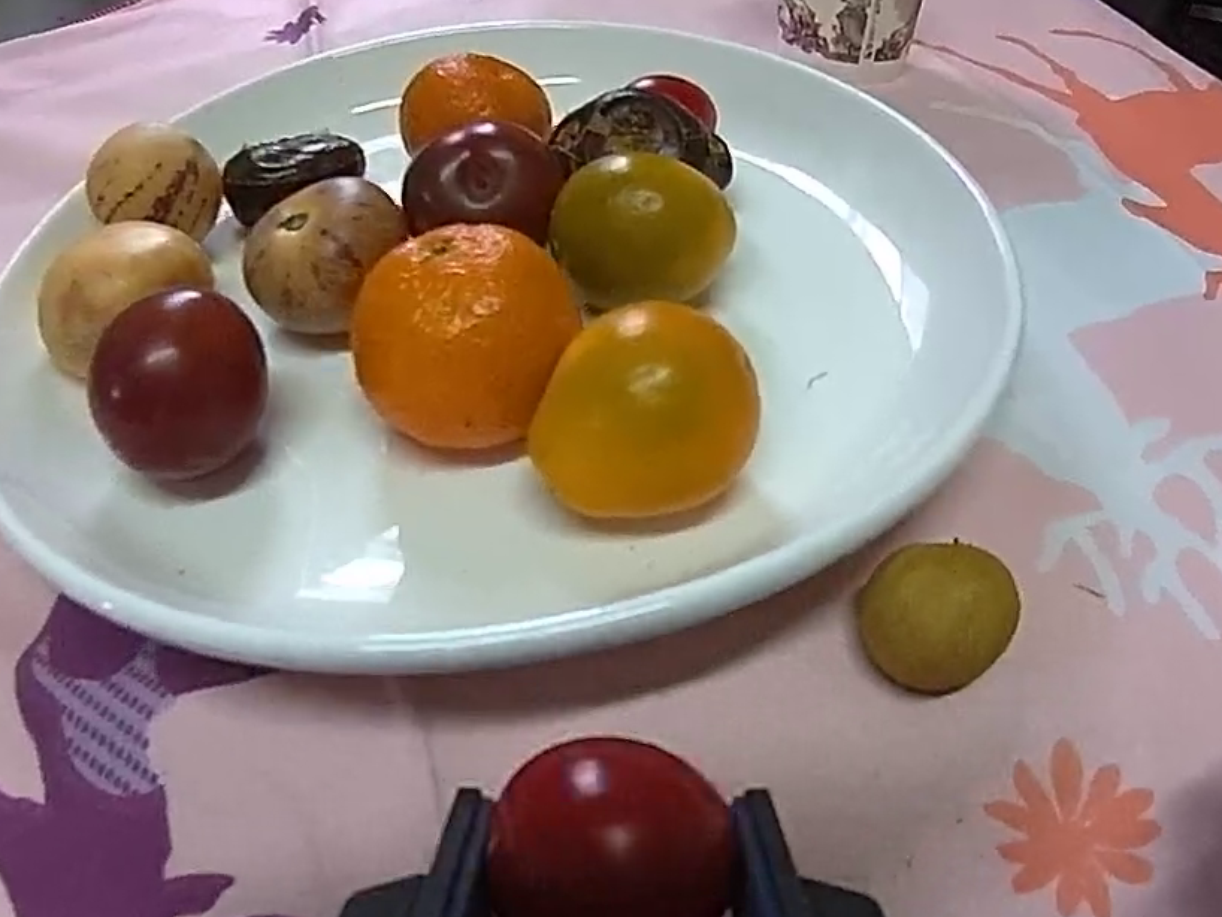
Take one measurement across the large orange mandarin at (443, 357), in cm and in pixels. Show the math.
Physical size ≈ 4.5 cm
Edge pixels: (403, 434), (511, 231)
Size in the image = √((511 − 403)² + (434 − 231)²) = 230 px
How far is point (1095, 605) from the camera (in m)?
0.171
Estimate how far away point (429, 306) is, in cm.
16.3
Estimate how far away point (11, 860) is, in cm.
13.7
